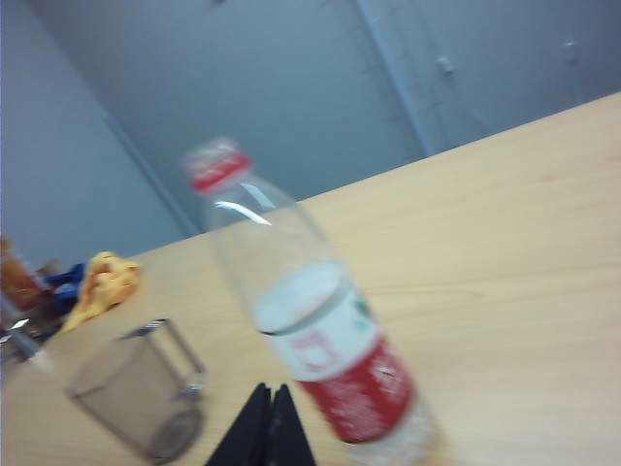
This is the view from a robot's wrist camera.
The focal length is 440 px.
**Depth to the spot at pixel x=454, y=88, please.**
174cm.

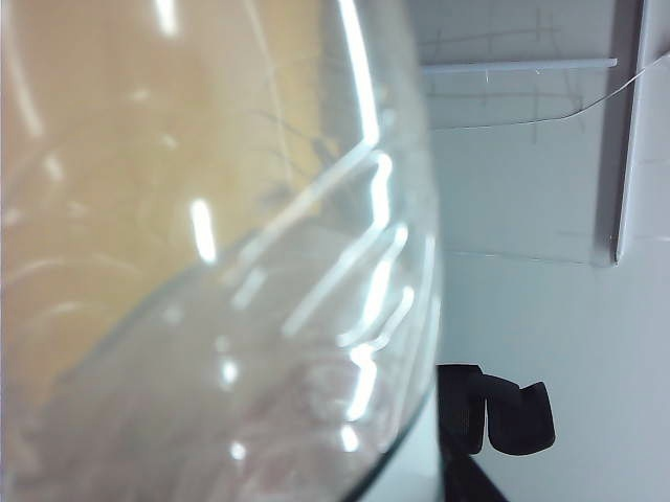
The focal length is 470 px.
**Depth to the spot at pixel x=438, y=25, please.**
155cm.

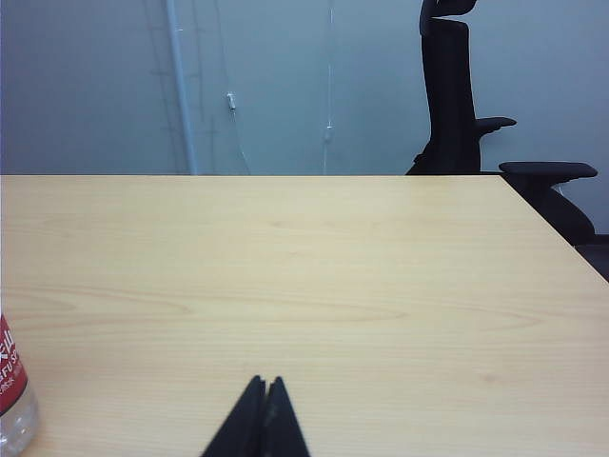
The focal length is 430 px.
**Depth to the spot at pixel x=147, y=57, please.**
175cm.

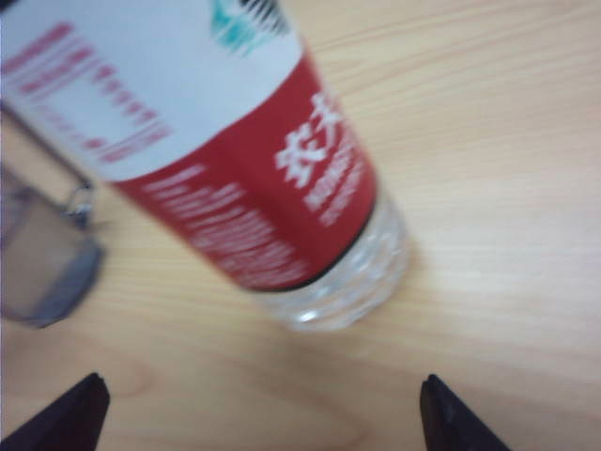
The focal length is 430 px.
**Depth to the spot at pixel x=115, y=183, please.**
10cm.

